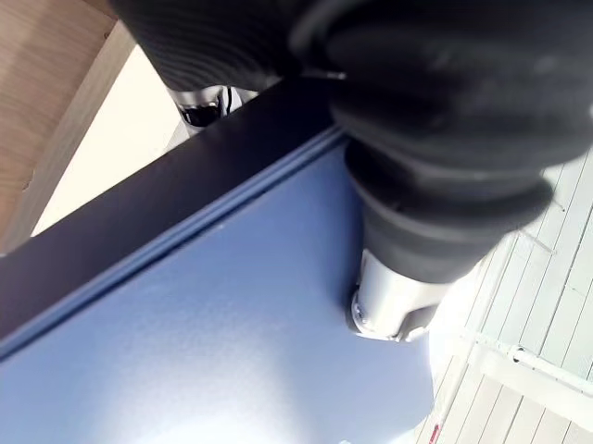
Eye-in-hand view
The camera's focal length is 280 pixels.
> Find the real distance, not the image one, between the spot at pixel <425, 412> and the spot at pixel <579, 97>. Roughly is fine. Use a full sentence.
The spot at pixel <425, 412> and the spot at pixel <579, 97> sit about 182 millimetres from each other.
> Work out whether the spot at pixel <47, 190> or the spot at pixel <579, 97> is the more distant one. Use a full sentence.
Of the spot at pixel <47, 190> and the spot at pixel <579, 97>, the one with the larger depth is the spot at pixel <47, 190>.
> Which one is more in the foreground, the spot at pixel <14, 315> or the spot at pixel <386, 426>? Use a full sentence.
Of the spot at pixel <386, 426> and the spot at pixel <14, 315>, the one nearer the lens is the spot at pixel <14, 315>.
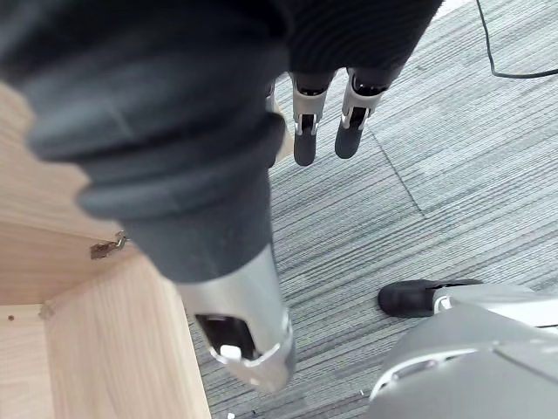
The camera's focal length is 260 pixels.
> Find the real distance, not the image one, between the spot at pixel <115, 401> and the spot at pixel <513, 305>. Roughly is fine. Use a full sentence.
The spot at pixel <115, 401> and the spot at pixel <513, 305> sit about 733 millimetres from each other.
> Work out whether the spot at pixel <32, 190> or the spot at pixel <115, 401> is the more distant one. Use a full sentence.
Of the spot at pixel <32, 190> and the spot at pixel <115, 401>, the one with the larger depth is the spot at pixel <115, 401>.
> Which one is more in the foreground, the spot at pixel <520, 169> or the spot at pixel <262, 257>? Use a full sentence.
Of the spot at pixel <262, 257> and the spot at pixel <520, 169>, the one nearer the lens is the spot at pixel <262, 257>.
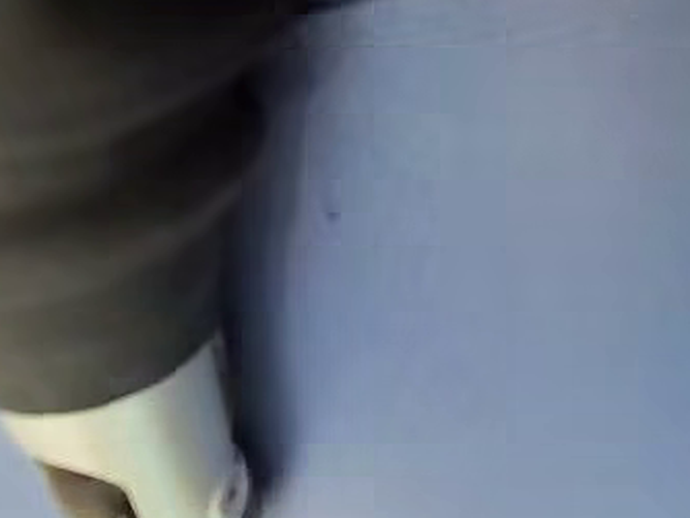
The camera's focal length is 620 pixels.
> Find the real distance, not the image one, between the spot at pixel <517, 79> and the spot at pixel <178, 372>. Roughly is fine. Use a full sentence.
The spot at pixel <517, 79> and the spot at pixel <178, 372> sit about 70 millimetres from each other.
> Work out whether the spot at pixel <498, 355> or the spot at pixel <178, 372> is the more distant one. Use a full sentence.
Of the spot at pixel <498, 355> and the spot at pixel <178, 372>, the one with the larger depth is the spot at pixel <498, 355>.
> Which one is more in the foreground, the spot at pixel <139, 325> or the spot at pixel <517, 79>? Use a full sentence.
Of the spot at pixel <517, 79> and the spot at pixel <139, 325>, the one nearer the lens is the spot at pixel <139, 325>.
